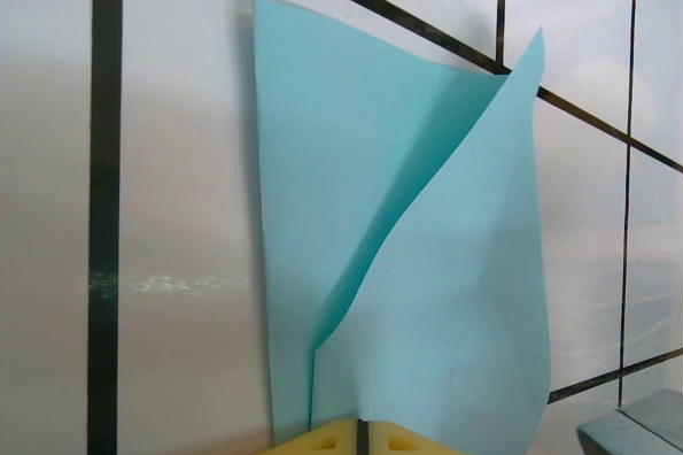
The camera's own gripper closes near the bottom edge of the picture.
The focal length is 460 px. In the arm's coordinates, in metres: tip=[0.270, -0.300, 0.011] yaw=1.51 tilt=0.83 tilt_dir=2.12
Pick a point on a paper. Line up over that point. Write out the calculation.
Paper: at (408, 307)
Spot straight below the gripper: (348, 437)
Gap right in the picture ≈ 0.018 m
Gap up in the picture ≈ 0.027 m
Picture right, in the arm's axes = (cos(yaw), sin(yaw)) = (cos(1.51), sin(1.51)) = (0.061, 0.998)
Picture up, in the arm's axes = (-sin(yaw), cos(yaw)) = (-0.998, 0.061)
Move = gap right × picture right + gap up × picture up = 0.018 × (0.061, 0.998) + 0.027 × (-0.998, 0.061) = (-0.026, 0.020) m
Target = tip + move = (0.270, -0.300) + (-0.026, 0.020) = (0.244, -0.280) m
Length of the move = √((-0.026)² + 0.020²) = 0.033 m
Lined up to begin with (within 0.02 m)? 0.033 ≥ 0.02, so no
